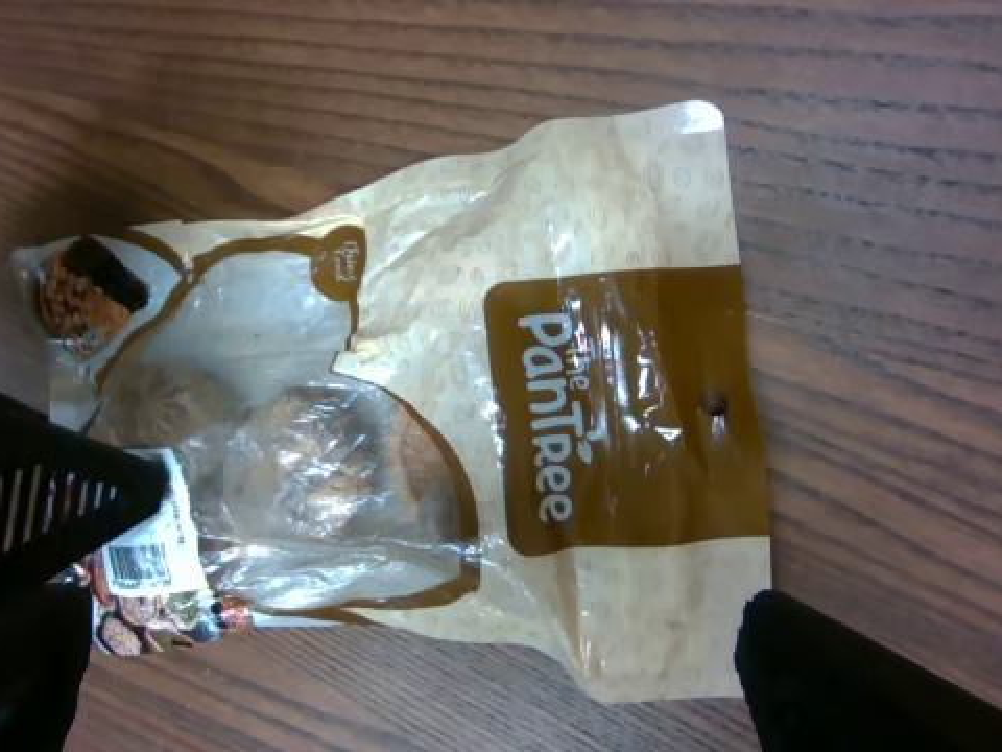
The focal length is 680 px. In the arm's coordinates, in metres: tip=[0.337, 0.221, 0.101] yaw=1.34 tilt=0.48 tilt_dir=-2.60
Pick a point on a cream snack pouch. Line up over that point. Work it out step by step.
Cream snack pouch: pixel (431, 366)
Spot straight below the gripper: (541, 467)
Gap right in the image ≈ -0.032 m
Gap up in the image ≈ 0.027 m
Image right, in the arm's axes = (cos(yaw), sin(yaw)) = (cos(1.34), sin(1.34)) = (0.229, 0.973)
Image up, in the arm's axes = (-sin(yaw), cos(yaw)) = (-0.973, 0.229)
Move = gap right × image right + gap up × image up = -0.032 × (0.229, 0.973) + 0.027 × (-0.973, 0.229) = (-0.034, -0.025) m
Target = tip + move = (0.337, 0.221) + (-0.034, -0.025) = (0.303, 0.196) m
Length of the move = √((-0.034)² + (-0.025)²) = 0.042 m
Lined up before moving (within 0.02 m)? 0.042 ≥ 0.02, so no
